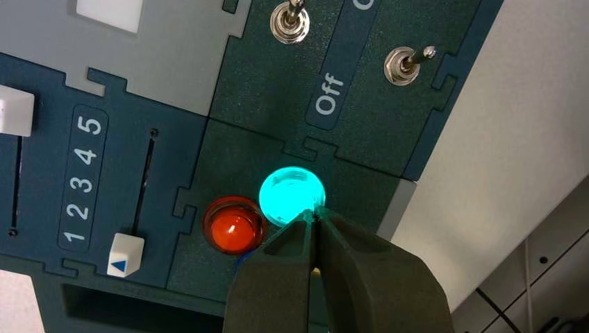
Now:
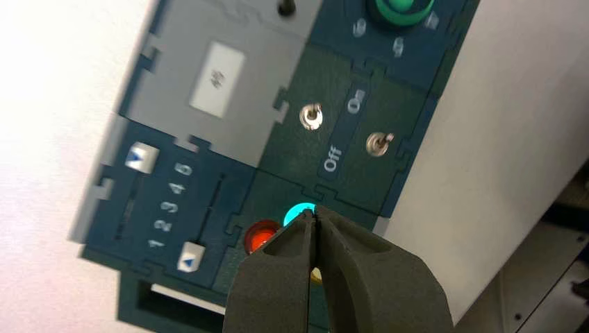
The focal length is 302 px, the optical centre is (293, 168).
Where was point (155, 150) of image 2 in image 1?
[29, 96]
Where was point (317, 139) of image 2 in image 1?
[303, 61]
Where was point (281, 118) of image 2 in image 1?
[239, 29]
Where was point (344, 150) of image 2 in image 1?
[347, 79]
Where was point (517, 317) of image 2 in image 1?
[543, 260]
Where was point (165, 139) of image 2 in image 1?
[48, 78]
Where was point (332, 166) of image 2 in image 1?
[328, 106]
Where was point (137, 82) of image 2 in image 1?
out of view
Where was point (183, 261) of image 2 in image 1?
[112, 263]
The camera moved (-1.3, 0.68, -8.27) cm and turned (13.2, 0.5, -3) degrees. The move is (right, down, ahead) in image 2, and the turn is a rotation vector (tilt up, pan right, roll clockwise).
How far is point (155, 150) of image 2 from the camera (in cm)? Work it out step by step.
In image 1: (29, 96)
Lens distortion: small
Corrected for the turn = (29, 96) rotated by (-13.2, -0.5, 3) degrees = (35, 153)
Shift in x = 35 - 155 = -120 px
Pixels from centre = 35 - 293 = -258 px
Depth = (focal length × move right - pixels from centre × move ahead) / shift = (302 × (-1.3) - (-258) × (-8.27)) / (-120) = (-392.6 - 2133.66) / (-120) = -2526.26 / (-120) = 21.1 cm
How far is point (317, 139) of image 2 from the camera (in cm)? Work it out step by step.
In image 1: (303, 61)
Lens distortion: small
Corrected for the turn = (303, 61) rotated by (-13.2, -0.5, 3) degrees = (303, 135)
Shift in x = 303 - 317 = -14 px
Pixels from centre = 303 - 293 = 10 px
Depth = (focal length × move right - pixels from centre × move ahead) / shift = (302 × (-1.3) - 10 × (-8.27)) / (-14) = (-392.6 - (-82.7)) / (-14) = -309.9 / (-14) = 22.1 cm
